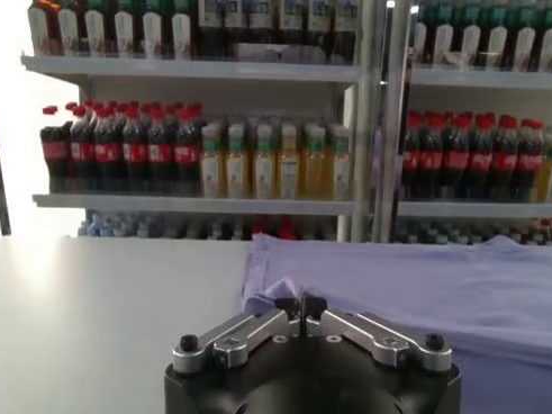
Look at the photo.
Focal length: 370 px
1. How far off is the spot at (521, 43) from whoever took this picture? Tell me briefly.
Looks like 38.7 inches.
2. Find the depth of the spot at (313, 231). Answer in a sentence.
I'd estimate 49.0 inches.
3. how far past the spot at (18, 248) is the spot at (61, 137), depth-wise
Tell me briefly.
Close to 20.6 inches.
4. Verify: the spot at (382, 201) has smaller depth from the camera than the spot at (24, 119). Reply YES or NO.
YES
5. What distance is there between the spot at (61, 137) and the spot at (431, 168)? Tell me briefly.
Straight line: 40.1 inches.
